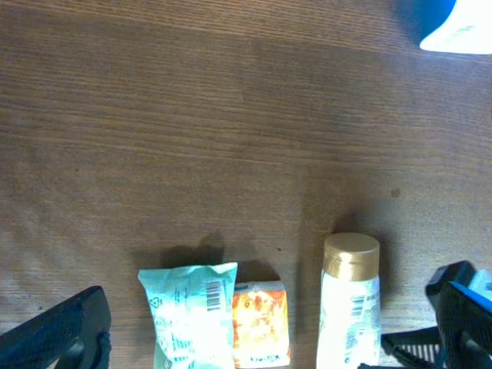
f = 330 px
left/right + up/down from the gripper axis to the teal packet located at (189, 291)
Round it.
7 centimeters left, 13 centimeters down
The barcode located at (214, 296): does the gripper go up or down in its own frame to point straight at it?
down
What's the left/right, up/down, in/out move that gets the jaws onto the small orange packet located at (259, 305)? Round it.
1 centimeter left, 15 centimeters down, 14 centimeters forward
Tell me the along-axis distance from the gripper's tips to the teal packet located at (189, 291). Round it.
13 centimeters
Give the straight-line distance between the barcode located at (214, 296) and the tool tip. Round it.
19 centimeters
